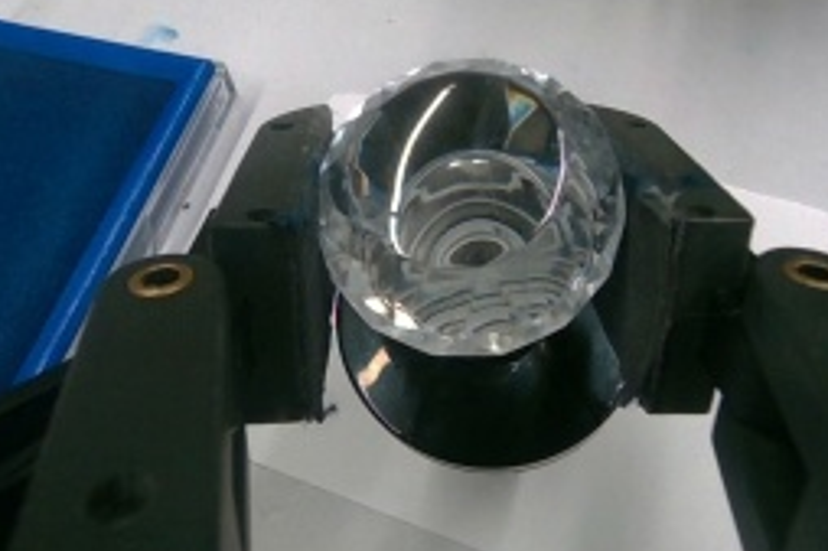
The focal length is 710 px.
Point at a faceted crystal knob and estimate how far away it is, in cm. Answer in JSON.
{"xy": [471, 193], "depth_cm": 9.6}
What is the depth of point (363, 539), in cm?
15.1
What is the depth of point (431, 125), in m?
0.102
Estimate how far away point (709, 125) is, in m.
0.194
